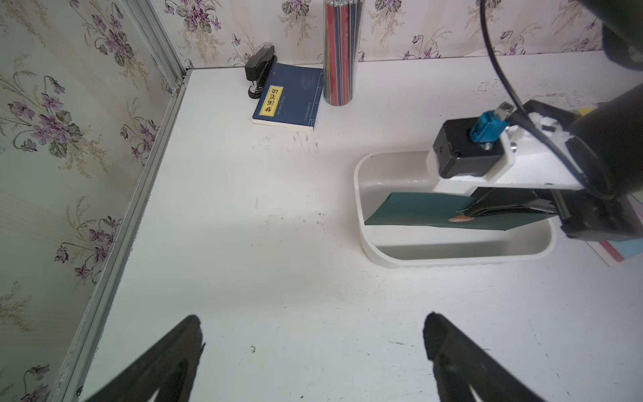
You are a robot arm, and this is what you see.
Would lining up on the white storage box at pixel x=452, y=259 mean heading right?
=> Yep
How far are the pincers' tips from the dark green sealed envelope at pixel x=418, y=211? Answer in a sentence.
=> The dark green sealed envelope at pixel x=418, y=211 lies roughly 24.5 cm from the fingertips.
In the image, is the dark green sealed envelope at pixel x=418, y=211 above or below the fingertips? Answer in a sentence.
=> In the image, the dark green sealed envelope at pixel x=418, y=211 is above the fingertips.
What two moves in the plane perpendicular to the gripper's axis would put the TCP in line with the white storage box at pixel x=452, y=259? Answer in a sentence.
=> The alignment correction needed for the white storage box at pixel x=452, y=259 in the gripper's own frame is 17.8 cm right and 11.6 cm down.
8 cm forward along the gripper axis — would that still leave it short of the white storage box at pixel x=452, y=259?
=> Yep
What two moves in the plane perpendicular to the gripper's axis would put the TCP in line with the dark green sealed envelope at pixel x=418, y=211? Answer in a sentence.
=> To line the gripper up with the dark green sealed envelope at pixel x=418, y=211 in its own frame, it should move 13.3 cm right and 6.2 cm down.
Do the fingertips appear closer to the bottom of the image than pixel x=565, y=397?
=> Nope.
